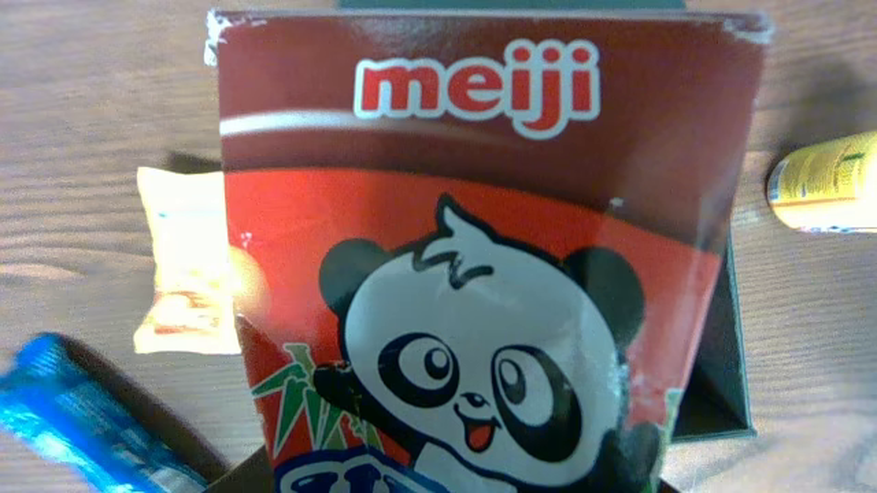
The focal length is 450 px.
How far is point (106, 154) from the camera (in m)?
0.32
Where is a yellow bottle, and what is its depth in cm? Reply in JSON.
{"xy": [824, 178], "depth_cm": 25.0}
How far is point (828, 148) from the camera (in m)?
0.26
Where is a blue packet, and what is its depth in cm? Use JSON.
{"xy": [62, 412], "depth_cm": 28.4}
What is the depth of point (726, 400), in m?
0.24
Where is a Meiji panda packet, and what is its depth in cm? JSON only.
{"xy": [483, 158], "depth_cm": 5.4}
